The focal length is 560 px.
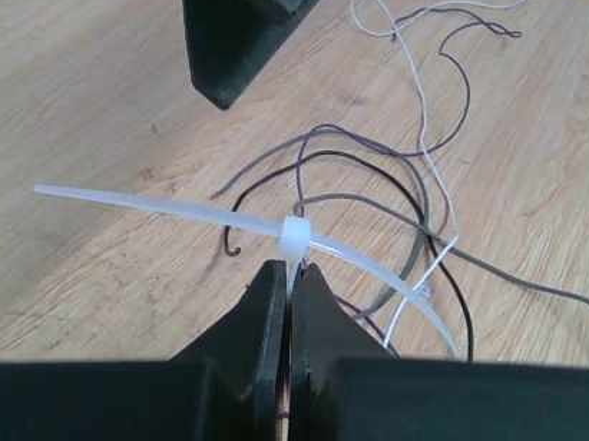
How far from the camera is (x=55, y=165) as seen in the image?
1.174 feet

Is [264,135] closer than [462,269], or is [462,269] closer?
[462,269]

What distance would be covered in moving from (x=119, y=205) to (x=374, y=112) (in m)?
0.19

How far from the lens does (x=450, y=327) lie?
297 millimetres

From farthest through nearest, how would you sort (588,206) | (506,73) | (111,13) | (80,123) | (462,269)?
(111,13)
(506,73)
(80,123)
(588,206)
(462,269)

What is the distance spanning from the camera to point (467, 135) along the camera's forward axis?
0.40 meters

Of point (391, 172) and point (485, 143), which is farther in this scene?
point (485, 143)

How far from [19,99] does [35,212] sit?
4.59 inches

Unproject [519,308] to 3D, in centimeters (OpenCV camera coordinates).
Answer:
(12.2, 4.8, 30.6)

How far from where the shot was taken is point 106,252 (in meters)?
0.32

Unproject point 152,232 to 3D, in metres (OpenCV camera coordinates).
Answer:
(-0.083, 0.007, 0.326)

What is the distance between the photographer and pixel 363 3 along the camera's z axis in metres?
0.52

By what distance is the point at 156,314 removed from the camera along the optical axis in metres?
0.29

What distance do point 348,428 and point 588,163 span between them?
1.350 feet

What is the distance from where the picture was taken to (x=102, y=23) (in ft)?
1.55

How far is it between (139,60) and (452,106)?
0.802 ft

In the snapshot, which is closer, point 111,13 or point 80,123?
point 80,123

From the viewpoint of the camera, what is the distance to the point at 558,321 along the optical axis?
30.2cm

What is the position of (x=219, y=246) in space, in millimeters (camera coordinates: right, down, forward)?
(-43, 15, 322)

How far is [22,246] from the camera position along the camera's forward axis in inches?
12.34

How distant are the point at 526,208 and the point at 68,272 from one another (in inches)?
10.96

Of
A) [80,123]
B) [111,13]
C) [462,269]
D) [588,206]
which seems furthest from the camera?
[111,13]

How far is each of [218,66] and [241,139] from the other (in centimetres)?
22.7
